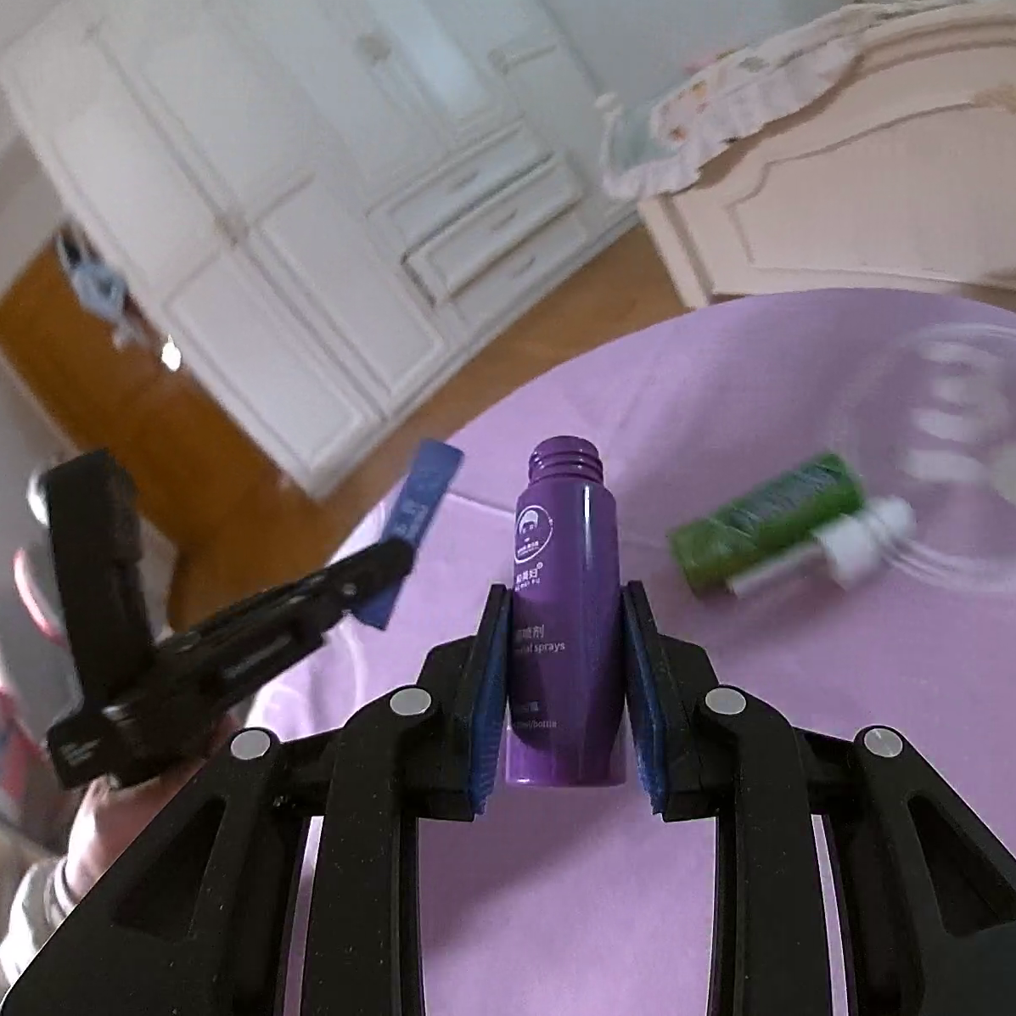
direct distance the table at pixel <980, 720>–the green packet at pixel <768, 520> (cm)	11.9
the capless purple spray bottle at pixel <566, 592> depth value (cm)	10.8
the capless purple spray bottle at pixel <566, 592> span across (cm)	2.3
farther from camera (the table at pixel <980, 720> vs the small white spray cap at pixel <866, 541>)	small white spray cap
